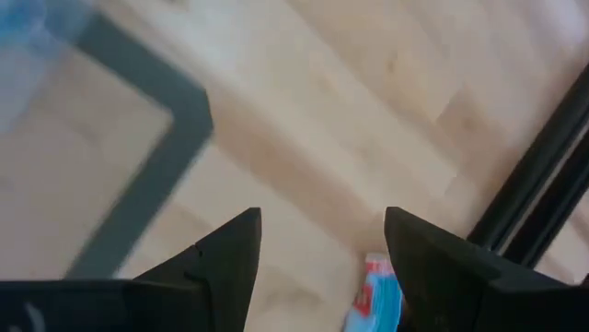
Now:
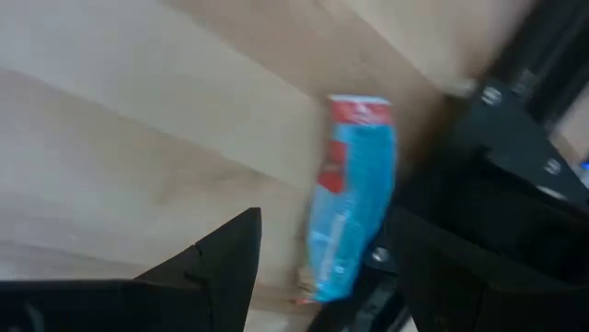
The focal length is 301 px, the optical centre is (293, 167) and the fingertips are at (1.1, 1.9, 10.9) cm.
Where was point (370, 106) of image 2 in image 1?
[387, 264]
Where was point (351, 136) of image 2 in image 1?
[375, 281]
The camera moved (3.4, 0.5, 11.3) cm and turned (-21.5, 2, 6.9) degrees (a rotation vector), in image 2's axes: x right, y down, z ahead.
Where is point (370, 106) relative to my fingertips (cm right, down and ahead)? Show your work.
Same point in image 1: (387, 264)
Lens distortion: small
Corrected for the turn = (387, 264) rotated by (21.5, -2, -6.9) degrees = (376, 137)
Shift in y = 137 - 106 = 31 px
Pixels from centre = 137 - 167 = -30 px
Depth = (focal length * move down - pixels from centre * move ahead) / shift = (301 * 0.5 - (-30) * 11.3) / 31 = (150.5 - (-339)) / 31 = 489.5 / 31 = 15.8 cm
Right of the camera = (x - centre x) * depth / focal length = (370 - 293) * 15.8 / 301 = 4.0 cm
Down from the camera = (y - centre y) * depth / focal length = (106 - 167) * 15.8 / 301 = -3.2 cm
Offset = (right, down, depth) - fingertips = (4.0, -3.2, 15.8) - (1.1, 1.9, 10.9) = (2.9, -5.1, 4.9) cm
Between the fingers? no
